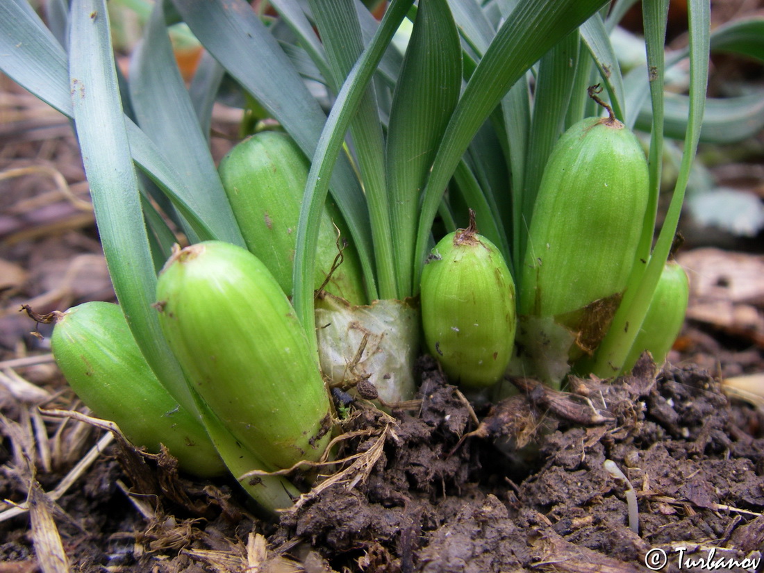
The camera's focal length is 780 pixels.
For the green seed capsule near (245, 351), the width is 15 millimetres.
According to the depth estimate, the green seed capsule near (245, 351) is 95 millimetres from the camera.
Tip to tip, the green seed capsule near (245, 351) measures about 30 millimetres.
